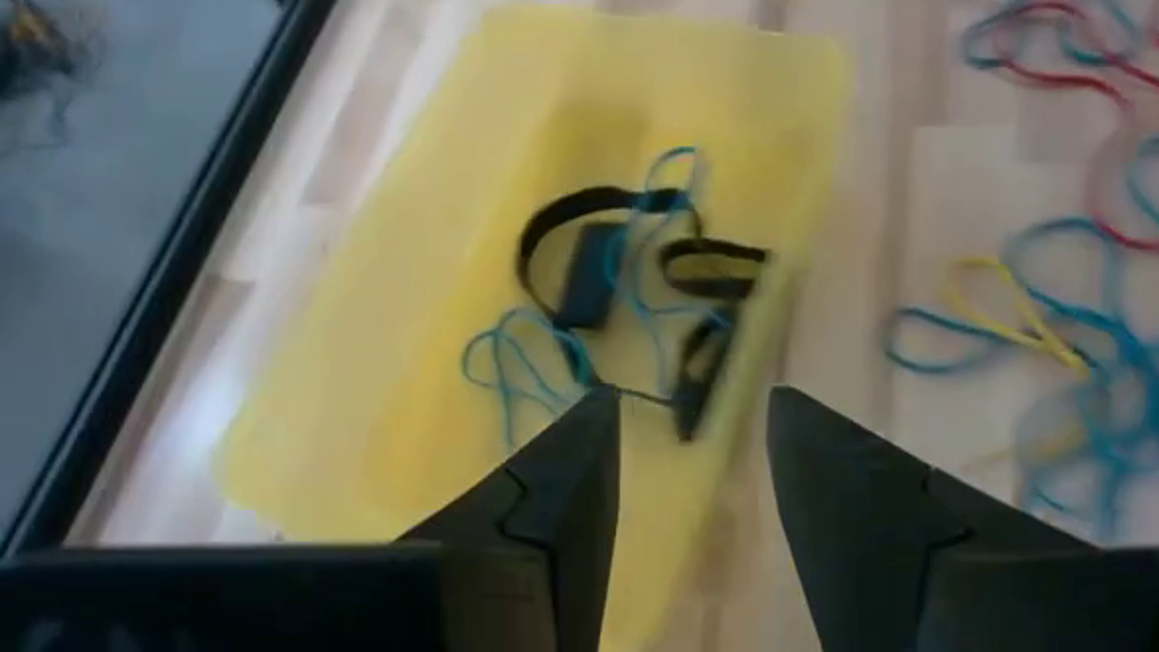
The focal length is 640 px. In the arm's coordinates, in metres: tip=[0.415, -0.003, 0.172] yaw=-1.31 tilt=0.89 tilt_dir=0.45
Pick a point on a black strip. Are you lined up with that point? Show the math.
Black strip: at (72, 467)
Where the gripper would land if it went straight down: (762, 553)
Error right in the image ≈ -0.363 m
Error up in the image ≈ 0.055 m
Image right, in the arm's axes = (cos(yaw), sin(yaw)) = (cos(-1.31), sin(-1.31)) = (0.258, -0.966)
Image up, in the arm's axes = (-sin(yaw), cos(yaw)) = (0.966, 0.258)
Move = error right × image right + error up × image up = -0.363 × (0.258, -0.966) + 0.055 × (0.966, 0.258) = (-0.041, 0.365) m
New position = tip + move = (0.415, -0.003) + (-0.041, 0.365) = (0.374, 0.362) m
Length of the move = √((-0.041)² + 0.365²) = 0.367 m
Lined up (within 0.02 m)? 0.367 ≥ 0.02, so no
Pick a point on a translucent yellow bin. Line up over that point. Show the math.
Translucent yellow bin: at (581, 89)
Where the gripper would land if it went straight down: (762, 553)
Error right in the image ≈ -0.072 m
Error up in the image ≈ 0.237 m
Image right, in the arm's axes = (cos(yaw), sin(yaw)) = (cos(-1.31), sin(-1.31)) = (0.258, -0.966)
Image up, in the arm's axes = (-sin(yaw), cos(yaw)) = (0.966, 0.258)
Move = error right × image right + error up × image up = -0.072 × (0.258, -0.966) + 0.237 × (0.966, 0.258) = (0.210, 0.131) m
New position = tip + move = (0.415, -0.003) + (0.210, 0.131) = (0.625, 0.128) m
Length of the move = √(0.210² + 0.131²) = 0.248 m
Lined up already (within 0.02 m)? 0.248 ≥ 0.02, so no
